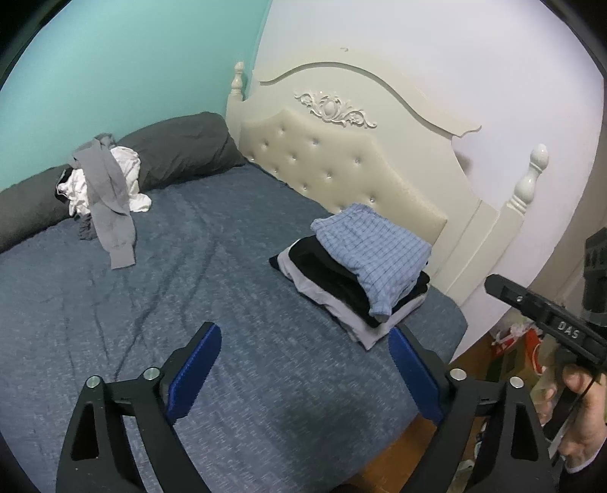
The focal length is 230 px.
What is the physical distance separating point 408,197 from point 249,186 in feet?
2.079

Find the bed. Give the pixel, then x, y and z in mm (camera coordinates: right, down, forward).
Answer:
(190,296), at (-276, 90, 510)

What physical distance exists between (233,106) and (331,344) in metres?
1.276

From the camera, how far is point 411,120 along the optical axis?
54.8cm

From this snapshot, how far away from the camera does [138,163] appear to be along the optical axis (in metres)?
0.712

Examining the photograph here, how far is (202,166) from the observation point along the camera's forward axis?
2.925 ft

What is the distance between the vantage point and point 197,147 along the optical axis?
2.773 feet

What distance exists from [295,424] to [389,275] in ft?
1.027

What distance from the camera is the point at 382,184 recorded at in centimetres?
69.1

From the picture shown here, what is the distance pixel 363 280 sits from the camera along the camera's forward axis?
0.374m

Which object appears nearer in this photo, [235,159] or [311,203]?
[311,203]

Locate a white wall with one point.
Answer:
[455, 57]

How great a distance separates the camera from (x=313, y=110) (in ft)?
2.476

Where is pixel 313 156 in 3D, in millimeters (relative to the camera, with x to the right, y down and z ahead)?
(29, -389, 830)

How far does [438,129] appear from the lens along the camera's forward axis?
19.91 inches

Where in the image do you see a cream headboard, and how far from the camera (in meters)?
(342, 163), 0.763 meters

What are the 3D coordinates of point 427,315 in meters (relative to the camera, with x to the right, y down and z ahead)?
(0.336, 0.155, 0.571)

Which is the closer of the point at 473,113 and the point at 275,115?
the point at 473,113

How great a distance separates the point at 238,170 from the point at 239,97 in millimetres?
485

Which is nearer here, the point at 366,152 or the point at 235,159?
the point at 366,152
